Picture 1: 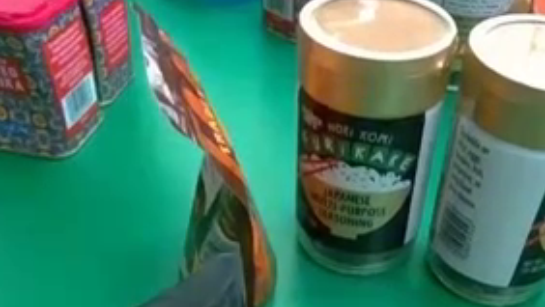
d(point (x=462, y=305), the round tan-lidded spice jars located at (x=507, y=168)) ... 79 millimetres
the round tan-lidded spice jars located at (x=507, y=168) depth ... 210 millimetres
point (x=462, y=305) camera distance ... 261 millimetres
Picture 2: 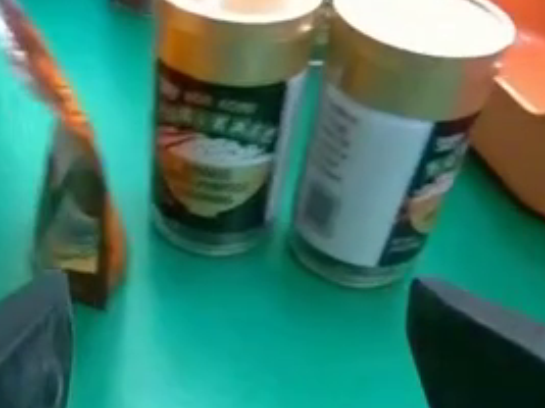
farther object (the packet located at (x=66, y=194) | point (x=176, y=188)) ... point (x=176, y=188)
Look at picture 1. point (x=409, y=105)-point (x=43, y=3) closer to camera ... point (x=409, y=105)
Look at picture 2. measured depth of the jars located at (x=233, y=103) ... 224 millimetres
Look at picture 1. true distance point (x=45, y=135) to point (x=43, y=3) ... 68 millimetres
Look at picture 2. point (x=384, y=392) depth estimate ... 246 millimetres
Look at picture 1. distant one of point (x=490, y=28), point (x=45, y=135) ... point (x=45, y=135)
